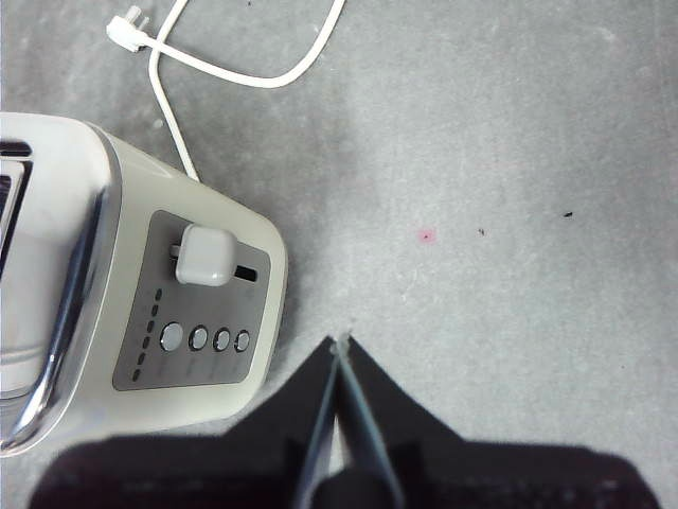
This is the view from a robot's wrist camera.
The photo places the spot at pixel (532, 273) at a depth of 30.5 cm.
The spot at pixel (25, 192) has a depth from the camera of 21.2 cm.
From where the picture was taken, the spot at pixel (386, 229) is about 34.5 cm away.
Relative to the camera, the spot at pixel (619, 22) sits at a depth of 31.7 cm.
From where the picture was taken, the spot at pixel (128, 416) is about 22.2 cm away.
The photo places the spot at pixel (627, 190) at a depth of 29.5 cm.
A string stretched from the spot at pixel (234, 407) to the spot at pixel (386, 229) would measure 15.7 cm.
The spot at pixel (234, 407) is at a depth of 30.0 cm.
